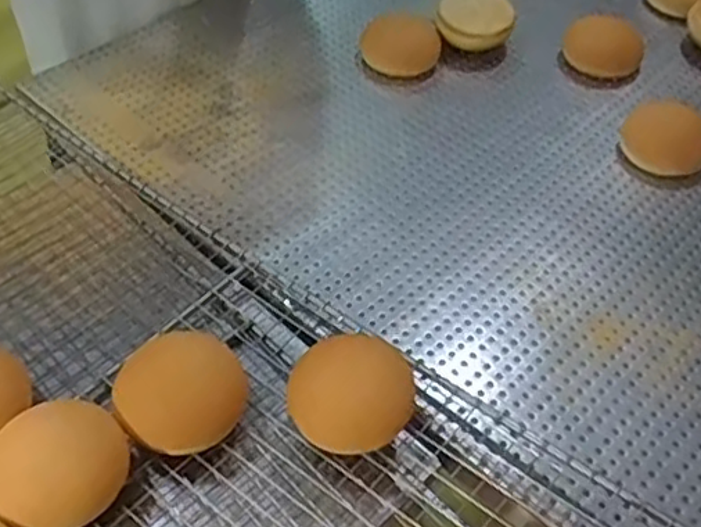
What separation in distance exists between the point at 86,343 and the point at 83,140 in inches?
10.99

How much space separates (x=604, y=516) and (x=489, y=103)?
543 mm

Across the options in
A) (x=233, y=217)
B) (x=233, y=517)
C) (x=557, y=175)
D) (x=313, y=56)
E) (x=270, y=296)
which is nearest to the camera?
(x=233, y=517)

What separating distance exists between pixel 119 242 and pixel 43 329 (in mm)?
117

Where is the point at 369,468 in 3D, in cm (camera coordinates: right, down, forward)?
(1.4, 15.3, 59.1)

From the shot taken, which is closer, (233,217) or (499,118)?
(233,217)

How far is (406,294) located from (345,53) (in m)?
0.413

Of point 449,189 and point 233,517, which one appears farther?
point 449,189

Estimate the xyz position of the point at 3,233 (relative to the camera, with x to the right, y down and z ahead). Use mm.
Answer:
(-338, -29, 774)

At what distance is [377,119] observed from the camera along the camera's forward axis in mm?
940

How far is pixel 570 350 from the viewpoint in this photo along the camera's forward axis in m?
0.712

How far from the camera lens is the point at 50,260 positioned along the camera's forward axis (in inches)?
29.46

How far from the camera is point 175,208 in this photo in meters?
0.789

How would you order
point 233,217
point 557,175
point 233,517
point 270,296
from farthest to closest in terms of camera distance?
point 557,175 → point 233,217 → point 270,296 → point 233,517

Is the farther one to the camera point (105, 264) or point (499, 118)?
point (499, 118)

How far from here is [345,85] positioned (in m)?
0.982

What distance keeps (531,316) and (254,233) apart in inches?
10.98

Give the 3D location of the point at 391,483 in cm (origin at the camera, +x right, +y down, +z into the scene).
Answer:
(3.0, 16.3, 58.7)

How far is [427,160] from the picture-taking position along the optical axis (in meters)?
0.900

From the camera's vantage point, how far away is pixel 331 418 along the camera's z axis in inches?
23.86

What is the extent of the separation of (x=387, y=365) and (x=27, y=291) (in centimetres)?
34.0

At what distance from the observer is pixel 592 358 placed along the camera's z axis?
0.706 meters

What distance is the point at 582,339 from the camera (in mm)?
721
